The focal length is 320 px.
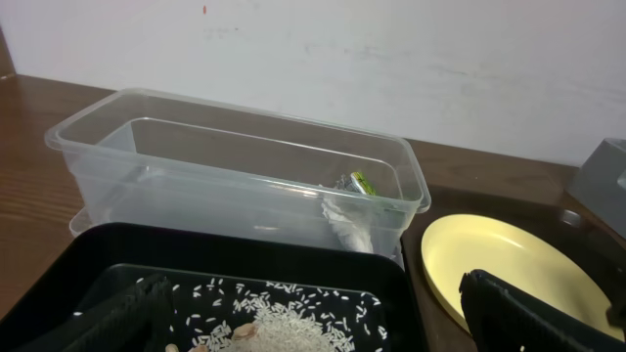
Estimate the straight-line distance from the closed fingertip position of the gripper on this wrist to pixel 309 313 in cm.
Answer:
18.9

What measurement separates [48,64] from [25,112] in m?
0.154

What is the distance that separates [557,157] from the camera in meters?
0.634

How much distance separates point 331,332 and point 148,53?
54.4 cm

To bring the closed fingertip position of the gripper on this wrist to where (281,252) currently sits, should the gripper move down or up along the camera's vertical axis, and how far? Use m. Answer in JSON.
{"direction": "down", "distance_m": 0.032}

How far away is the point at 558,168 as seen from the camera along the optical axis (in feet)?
2.042

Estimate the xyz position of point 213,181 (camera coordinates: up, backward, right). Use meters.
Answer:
(-0.004, -0.254, -0.081)

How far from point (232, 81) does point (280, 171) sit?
266 mm

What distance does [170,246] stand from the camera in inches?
10.62

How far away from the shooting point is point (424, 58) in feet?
1.772

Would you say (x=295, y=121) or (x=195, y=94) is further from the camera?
(x=195, y=94)

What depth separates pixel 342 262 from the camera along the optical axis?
28.0 centimetres

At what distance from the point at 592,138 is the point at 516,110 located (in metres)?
0.172

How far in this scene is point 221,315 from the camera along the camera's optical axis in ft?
0.826

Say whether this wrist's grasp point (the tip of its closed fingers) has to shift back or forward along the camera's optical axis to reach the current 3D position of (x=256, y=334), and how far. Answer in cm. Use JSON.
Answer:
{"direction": "forward", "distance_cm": 14.7}

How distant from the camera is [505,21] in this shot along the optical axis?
508 mm

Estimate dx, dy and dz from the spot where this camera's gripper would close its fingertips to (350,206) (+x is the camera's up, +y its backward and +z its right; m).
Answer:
(0.009, -0.166, 0.030)

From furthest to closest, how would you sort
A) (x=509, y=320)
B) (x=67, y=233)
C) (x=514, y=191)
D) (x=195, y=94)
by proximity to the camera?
(x=195, y=94) → (x=514, y=191) → (x=67, y=233) → (x=509, y=320)

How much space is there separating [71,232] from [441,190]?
45.1 centimetres

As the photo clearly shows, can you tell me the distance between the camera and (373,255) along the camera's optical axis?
0.912ft

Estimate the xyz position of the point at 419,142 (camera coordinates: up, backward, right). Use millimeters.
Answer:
(67, -614, 200)

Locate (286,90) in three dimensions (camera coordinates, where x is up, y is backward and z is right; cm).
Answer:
(15.6, -57.6, -5.3)

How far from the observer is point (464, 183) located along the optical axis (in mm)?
507

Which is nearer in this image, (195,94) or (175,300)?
(175,300)

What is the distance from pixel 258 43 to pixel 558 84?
0.531 metres

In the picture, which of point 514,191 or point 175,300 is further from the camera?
point 514,191

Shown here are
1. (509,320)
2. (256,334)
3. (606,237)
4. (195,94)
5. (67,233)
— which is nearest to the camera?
(509,320)
